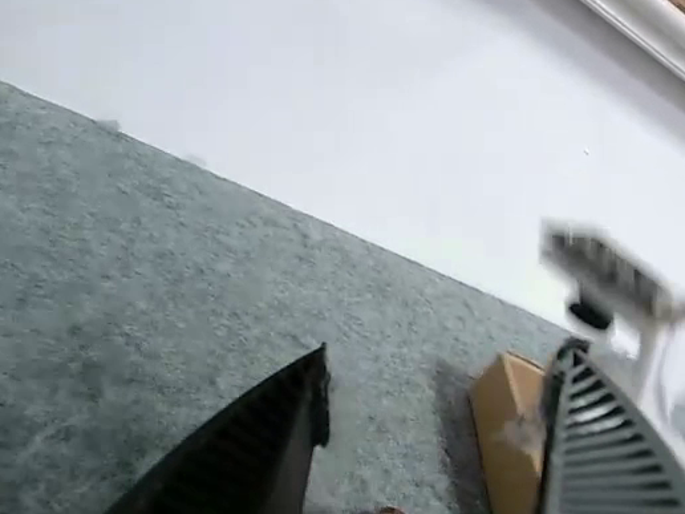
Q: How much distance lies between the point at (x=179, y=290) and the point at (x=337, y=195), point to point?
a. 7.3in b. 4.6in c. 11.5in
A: a
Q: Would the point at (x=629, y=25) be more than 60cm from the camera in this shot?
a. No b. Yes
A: a
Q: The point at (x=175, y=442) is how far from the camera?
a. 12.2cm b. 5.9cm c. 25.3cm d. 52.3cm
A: c
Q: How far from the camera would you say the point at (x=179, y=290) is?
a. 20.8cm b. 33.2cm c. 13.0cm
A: b
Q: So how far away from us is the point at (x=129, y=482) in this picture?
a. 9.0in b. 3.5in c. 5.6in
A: a
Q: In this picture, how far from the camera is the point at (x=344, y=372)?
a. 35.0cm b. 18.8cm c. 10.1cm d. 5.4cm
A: a
